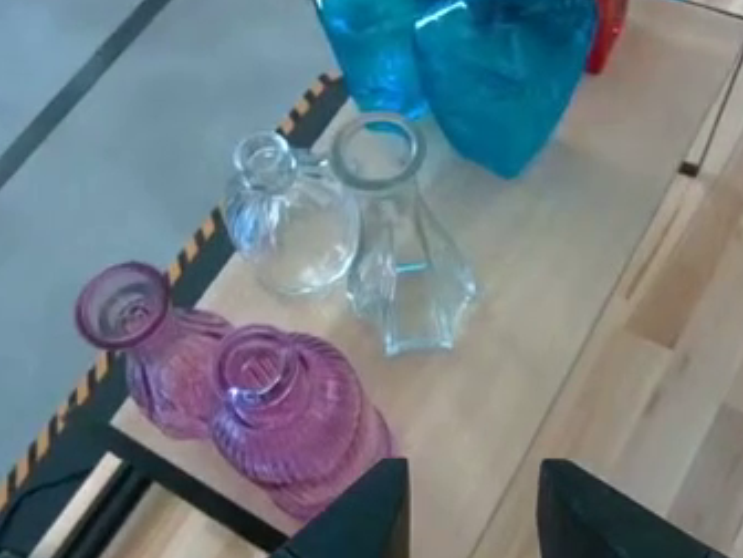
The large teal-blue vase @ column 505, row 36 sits 27.7 centimetres from the gripper's fingertips.
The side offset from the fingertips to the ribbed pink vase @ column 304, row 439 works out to 5.2 centimetres left.
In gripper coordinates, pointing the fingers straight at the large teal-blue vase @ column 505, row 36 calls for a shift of 2.9 centimetres right and 8.6 centimetres up.
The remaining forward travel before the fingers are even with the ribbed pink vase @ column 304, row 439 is 13.8 centimetres.
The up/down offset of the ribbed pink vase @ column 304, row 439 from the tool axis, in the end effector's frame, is 5.7 centimetres down.
